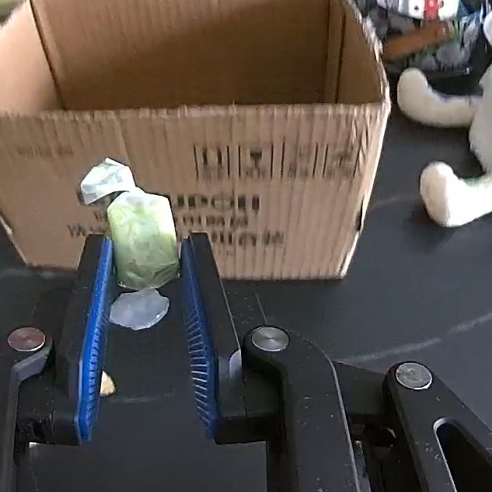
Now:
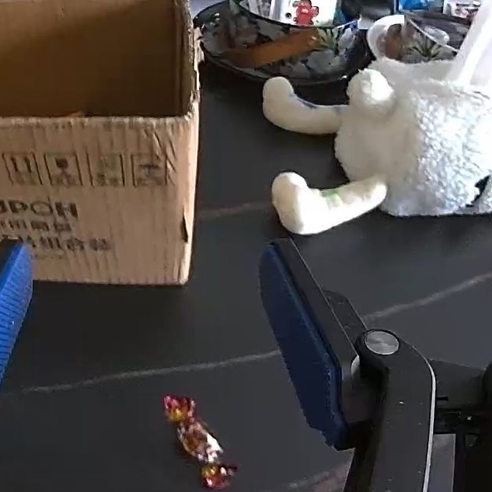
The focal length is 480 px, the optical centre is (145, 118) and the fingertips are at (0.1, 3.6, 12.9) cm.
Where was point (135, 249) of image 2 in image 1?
[306, 242]
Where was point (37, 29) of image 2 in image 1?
[190, 19]
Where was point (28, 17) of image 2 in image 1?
[180, 8]
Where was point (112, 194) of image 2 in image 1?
[299, 186]
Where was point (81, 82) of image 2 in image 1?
[235, 73]
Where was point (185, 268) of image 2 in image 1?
[347, 261]
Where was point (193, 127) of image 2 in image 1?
[384, 116]
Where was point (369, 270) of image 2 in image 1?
out of view
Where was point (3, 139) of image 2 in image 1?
[198, 131]
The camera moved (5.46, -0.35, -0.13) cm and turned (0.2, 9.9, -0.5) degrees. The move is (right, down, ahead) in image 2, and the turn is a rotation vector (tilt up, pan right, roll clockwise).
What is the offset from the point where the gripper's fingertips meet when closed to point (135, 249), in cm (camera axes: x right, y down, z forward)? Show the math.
Same point in image 1: (306, 242)
Lens distortion: too large to triangulate
Estimated depth: about 28.2 cm
Right of the camera: about -0.6 cm
Down from the camera: about 7.9 cm
Offset = (right, down, depth) - fingertips = (-0.6, 7.9, 28.2) - (0.1, 3.6, 12.9) = (-0.7, 4.3, 15.3) cm
Between the fingers? no
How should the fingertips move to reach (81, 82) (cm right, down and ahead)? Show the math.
Same point in image 1: (235, 73)
Lens distortion: small
Corrected for the turn = (235, 73) rotated by (-0.2, -9.9, 0.5) degrees = (151, 76)
Parallax in x = 151 - 81 = 70 px
Pixels from centre = 151 - 145 = 6 px
Depth = (focal length * move right - pixels from centre * move ahead) / parallax = (480 * 5.46 - 6 * (-0.13)) / 70 = (2620.8 - (-0.78)) / 70 = 2621.58 / 70 = 37.5 cm
Right of the camera = (x - centre x) * depth / focal length = (81 - 145) * 37.5 / 480 = -5.0 cm
Down from the camera = (y - centre y) * depth / focal length = (82 - 118) * 37.5 / 480 = -2.8 cm
Offset = (right, down, depth) - fingertips = (-5.0, -2.8, 37.5) - (0.1, 3.6, 12.9) = (-5.1, -6.4, 24.6) cm
Between the fingers? no
